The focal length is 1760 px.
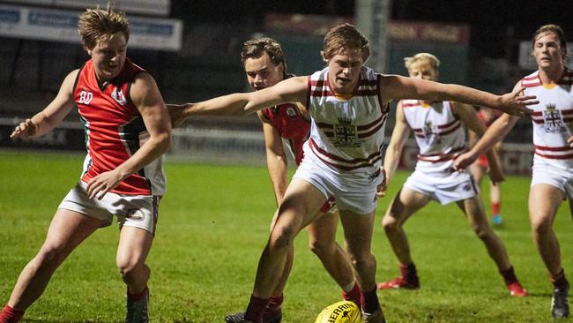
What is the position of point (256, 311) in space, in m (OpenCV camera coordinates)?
(-0.19, 0.96, 11.23)

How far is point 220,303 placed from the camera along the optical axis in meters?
14.6

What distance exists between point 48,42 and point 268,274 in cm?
4657

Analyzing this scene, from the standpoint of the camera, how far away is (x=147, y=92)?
10.5 meters

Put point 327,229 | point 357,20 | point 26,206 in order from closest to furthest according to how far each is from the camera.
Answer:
point 327,229 → point 26,206 → point 357,20

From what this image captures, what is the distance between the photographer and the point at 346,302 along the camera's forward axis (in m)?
11.8

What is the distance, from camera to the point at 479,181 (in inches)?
1050

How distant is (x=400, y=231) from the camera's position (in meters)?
17.2

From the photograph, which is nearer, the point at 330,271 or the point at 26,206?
the point at 330,271

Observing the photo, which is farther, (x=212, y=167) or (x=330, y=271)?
(x=212, y=167)

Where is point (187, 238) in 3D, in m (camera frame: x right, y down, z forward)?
(-1.28, 0.99, 22.58)

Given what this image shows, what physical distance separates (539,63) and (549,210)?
1192 millimetres

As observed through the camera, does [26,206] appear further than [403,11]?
No

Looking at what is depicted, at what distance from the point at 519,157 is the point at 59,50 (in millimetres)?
16267

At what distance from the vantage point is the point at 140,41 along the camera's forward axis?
57.3 m

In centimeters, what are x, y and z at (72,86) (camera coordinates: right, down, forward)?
(-135, -47, 1106)

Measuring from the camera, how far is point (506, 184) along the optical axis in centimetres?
4403

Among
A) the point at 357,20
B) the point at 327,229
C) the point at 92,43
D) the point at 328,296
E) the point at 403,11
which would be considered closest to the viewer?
the point at 92,43

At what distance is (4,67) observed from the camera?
181ft

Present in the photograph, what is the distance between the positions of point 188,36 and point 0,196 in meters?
31.6

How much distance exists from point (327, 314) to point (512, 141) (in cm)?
4268

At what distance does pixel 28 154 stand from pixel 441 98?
35945 mm

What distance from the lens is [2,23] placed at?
54.7m
